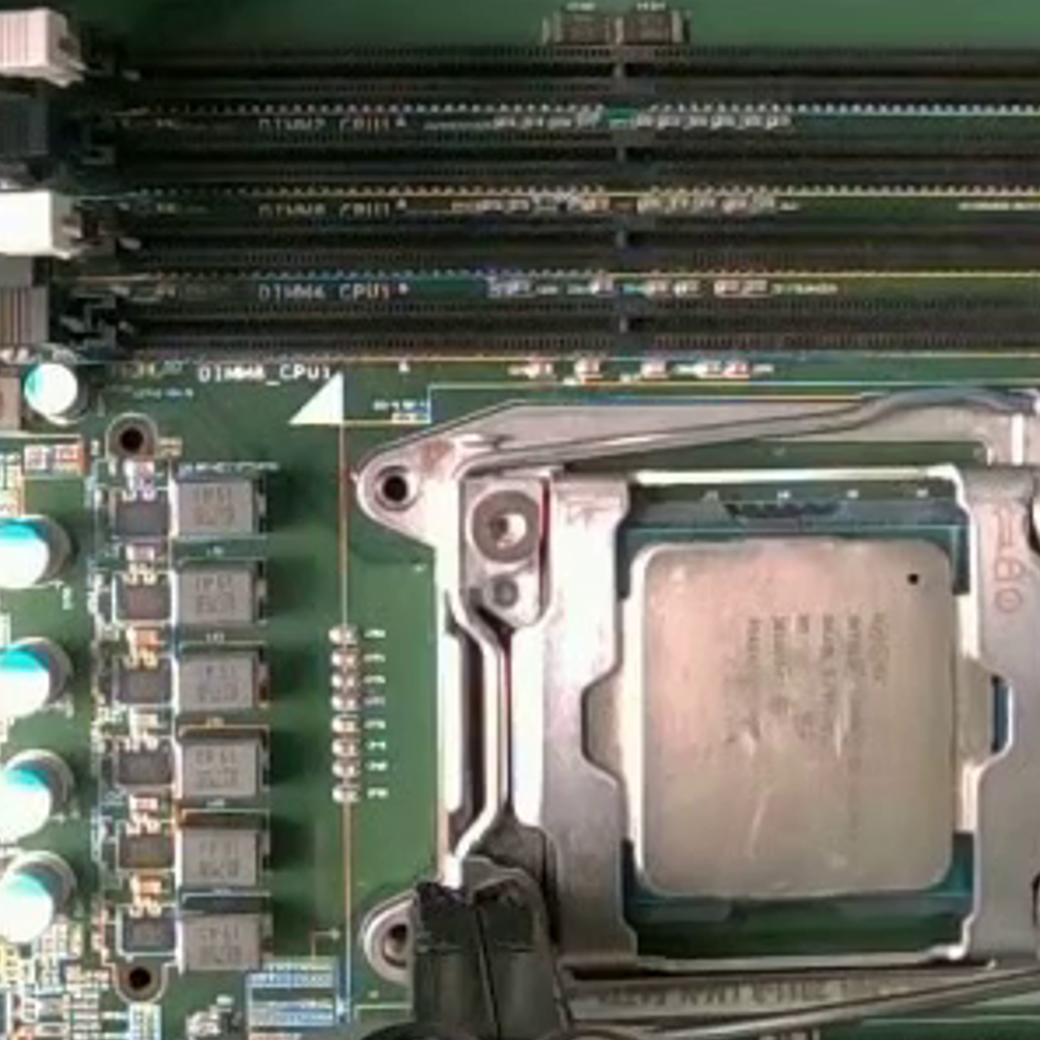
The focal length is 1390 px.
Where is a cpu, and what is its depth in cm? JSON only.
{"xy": [800, 705], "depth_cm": 16.7}
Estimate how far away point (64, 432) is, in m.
0.173
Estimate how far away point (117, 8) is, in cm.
17.3
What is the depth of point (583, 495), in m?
0.167
